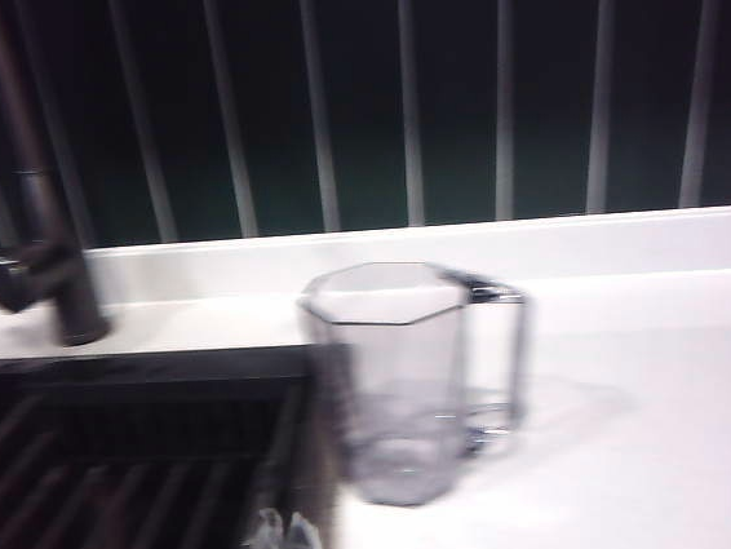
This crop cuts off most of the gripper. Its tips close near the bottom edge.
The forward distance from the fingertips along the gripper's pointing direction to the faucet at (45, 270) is 12.8 inches.
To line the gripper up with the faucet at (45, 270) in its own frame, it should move 8.6 inches left and 4.9 inches down.
